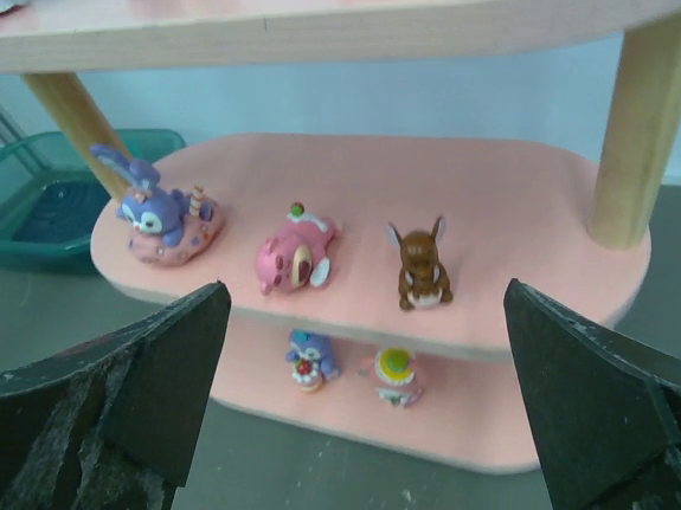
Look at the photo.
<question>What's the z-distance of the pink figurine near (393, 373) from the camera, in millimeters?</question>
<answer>350 mm.</answer>
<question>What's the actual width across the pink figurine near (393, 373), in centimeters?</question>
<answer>4.0 cm.</answer>
